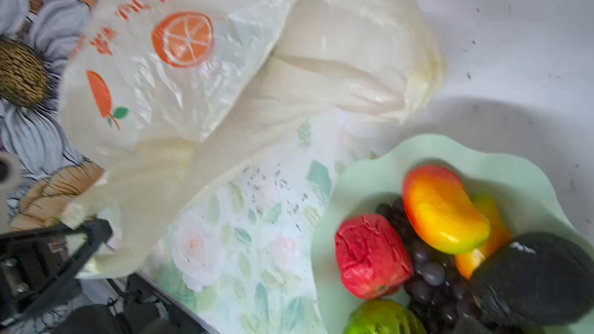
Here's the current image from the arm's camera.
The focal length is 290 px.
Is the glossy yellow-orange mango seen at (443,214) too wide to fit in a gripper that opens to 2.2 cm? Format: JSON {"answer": true}
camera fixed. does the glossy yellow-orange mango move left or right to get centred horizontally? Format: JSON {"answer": "left"}
